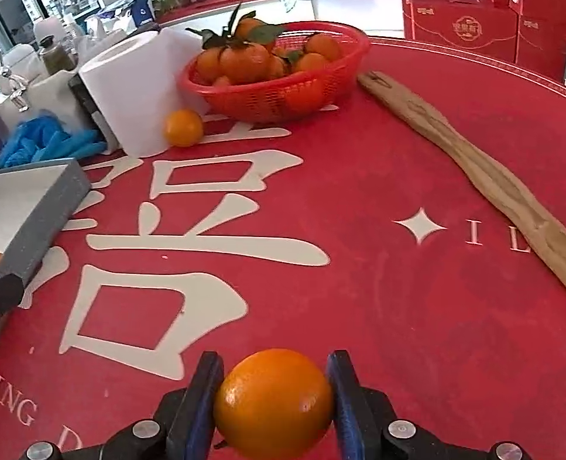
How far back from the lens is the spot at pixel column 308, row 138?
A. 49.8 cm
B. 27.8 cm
B
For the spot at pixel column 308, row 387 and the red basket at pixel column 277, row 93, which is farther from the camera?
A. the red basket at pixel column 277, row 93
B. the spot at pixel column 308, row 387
A
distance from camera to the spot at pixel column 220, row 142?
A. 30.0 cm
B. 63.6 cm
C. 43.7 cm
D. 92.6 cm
A
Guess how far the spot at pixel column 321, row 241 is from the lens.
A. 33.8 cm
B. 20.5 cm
B
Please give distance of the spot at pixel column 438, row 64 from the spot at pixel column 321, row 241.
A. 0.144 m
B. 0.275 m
B
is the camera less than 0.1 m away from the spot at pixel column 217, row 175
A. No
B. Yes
A
